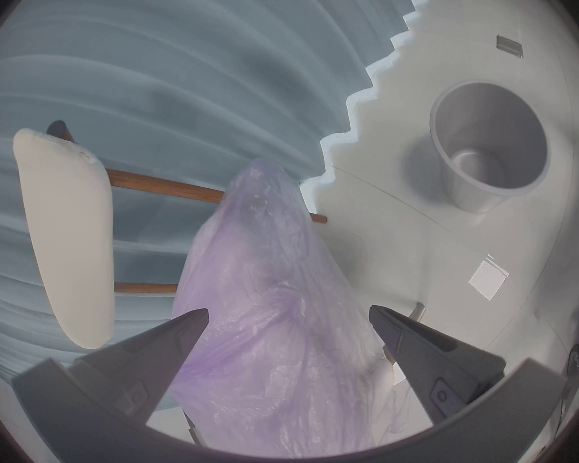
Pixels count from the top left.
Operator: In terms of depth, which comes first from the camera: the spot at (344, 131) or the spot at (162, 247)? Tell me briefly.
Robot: Should be the spot at (162, 247).
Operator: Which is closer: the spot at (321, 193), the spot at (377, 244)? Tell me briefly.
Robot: The spot at (377, 244) is the nearer one.
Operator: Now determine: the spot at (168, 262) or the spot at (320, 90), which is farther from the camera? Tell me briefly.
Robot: The spot at (168, 262), I'd say.
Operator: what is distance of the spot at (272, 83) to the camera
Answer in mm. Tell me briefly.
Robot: Looks like 387 millimeters.
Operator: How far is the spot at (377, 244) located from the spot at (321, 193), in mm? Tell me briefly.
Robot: Somewhere around 290 millimeters.
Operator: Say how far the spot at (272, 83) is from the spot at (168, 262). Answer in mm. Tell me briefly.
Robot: ~643 millimeters
